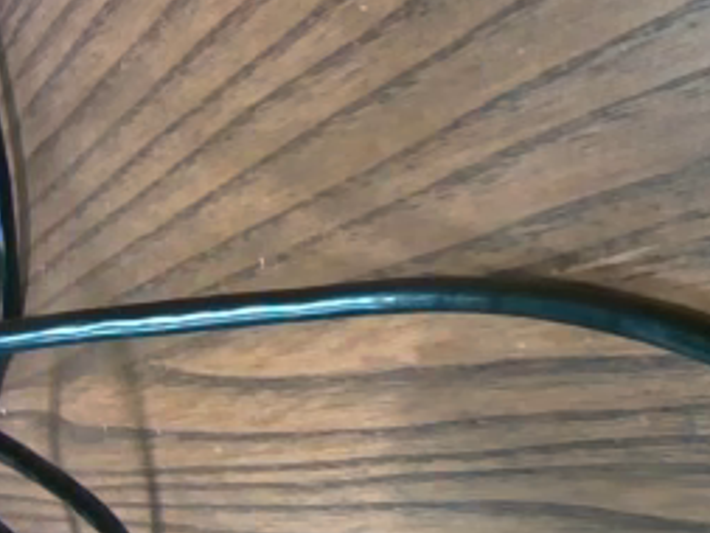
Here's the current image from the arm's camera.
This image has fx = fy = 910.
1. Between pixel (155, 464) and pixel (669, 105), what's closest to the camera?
Pixel (669, 105)
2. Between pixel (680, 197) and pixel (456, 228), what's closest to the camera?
Pixel (680, 197)
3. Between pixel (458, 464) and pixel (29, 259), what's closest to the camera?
Pixel (458, 464)
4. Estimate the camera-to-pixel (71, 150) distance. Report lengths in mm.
About 195mm
